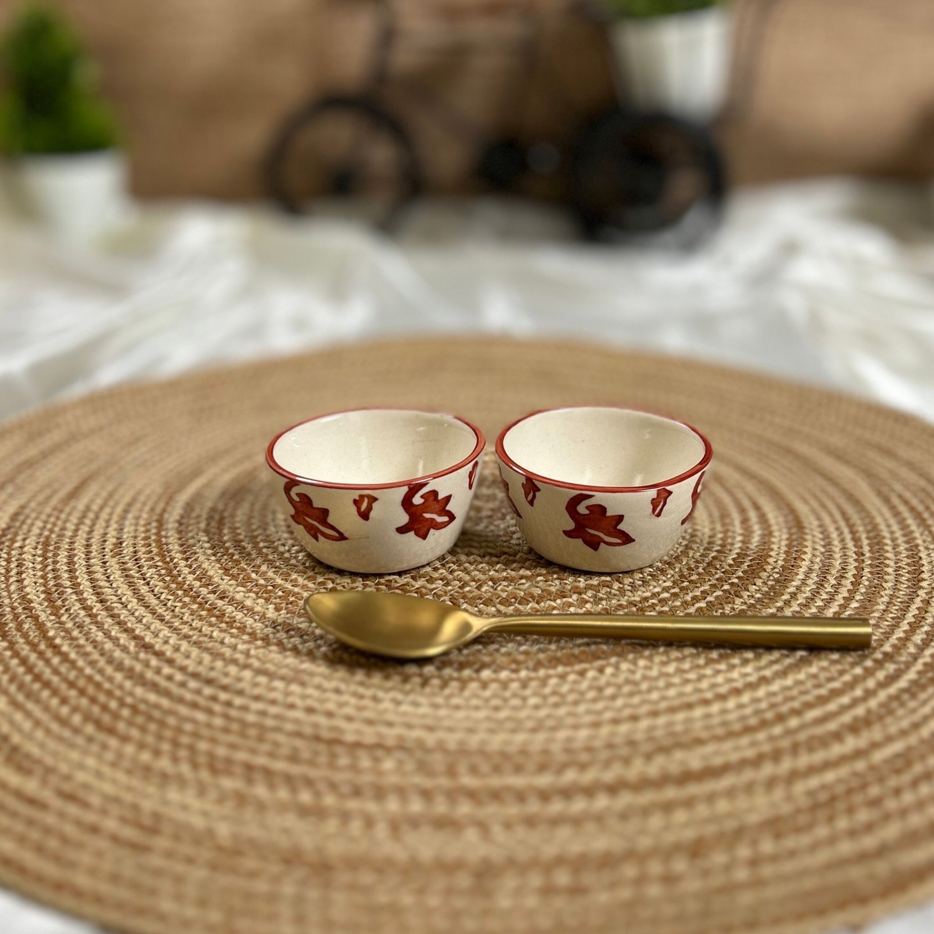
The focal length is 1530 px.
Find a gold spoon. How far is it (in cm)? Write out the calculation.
Pixel: (459, 628)
Opposite edges: (309, 614), (869, 637)
Apparent size = sqrt((869 - 309)^2 + (637 - 614)^2) = 560 px
Actual size: about 16.3 cm
Depth = focal length * actual size / apparent size = 1530 * 16.3 / 560 = 44.5 cm
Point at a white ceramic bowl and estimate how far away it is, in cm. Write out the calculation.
Pixel: (376, 485)
Opposite edges: (279, 489), (475, 479)
Apparent size = sqrt((475 - 279)^2 + (489 - 479)^2) = 196 px
Actual size: about 6.2 cm
Depth = focal length * actual size / apparent size = 1530 * 6.2 / 196 = 48.4 cm
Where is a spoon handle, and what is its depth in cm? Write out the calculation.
Pixel: (699, 630)
Opposite edges: (484, 627), (870, 635)
Apparent size = sqrt((870 - 484)^2 + (635 - 627)^2) = 386 px
Actual size: about 11.3 cm
Depth = focal length * actual size / apparent size = 1530 * 11.3 / 386 = 44.8 cm
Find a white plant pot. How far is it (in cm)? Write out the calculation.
Pixel: (73, 191)
Opposite edges: (12, 185), (128, 197)
Apparent size = sqrt((128 - 12)^2 + (197 - 185)^2) = 117 px
Actual size: about 7.9 cm
Depth = focal length * actual size / apparent size = 1530 * 7.9 / 117 = 103.3 cm
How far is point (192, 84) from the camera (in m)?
1.150
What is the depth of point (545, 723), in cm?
42.0
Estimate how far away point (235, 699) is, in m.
0.430
